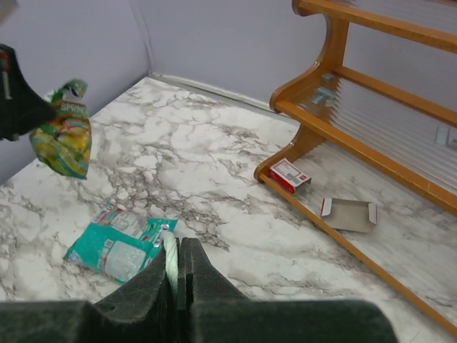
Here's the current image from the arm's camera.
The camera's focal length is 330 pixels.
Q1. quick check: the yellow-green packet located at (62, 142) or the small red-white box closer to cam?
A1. yellow-green packet

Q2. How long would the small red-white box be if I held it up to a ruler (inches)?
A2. 2.8

